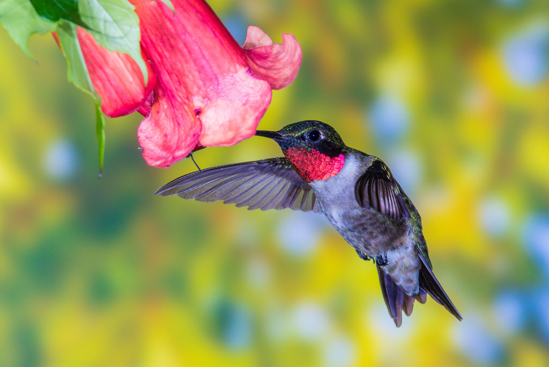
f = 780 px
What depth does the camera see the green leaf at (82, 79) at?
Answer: 18.8 cm
